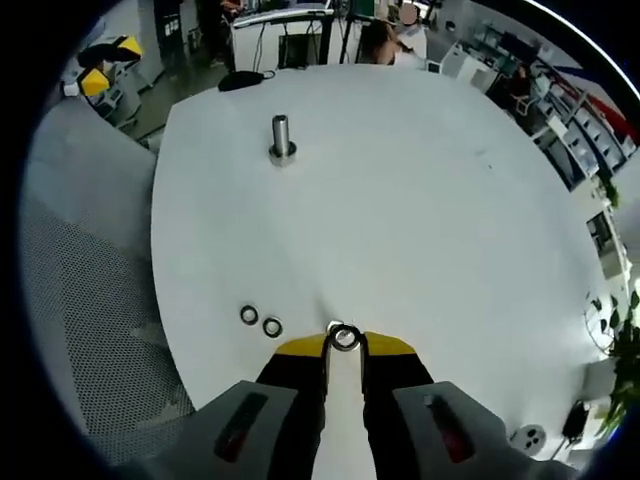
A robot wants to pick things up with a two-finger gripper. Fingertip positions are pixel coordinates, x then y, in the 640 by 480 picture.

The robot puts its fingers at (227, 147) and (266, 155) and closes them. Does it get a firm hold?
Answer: No

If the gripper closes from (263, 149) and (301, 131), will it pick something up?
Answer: Yes

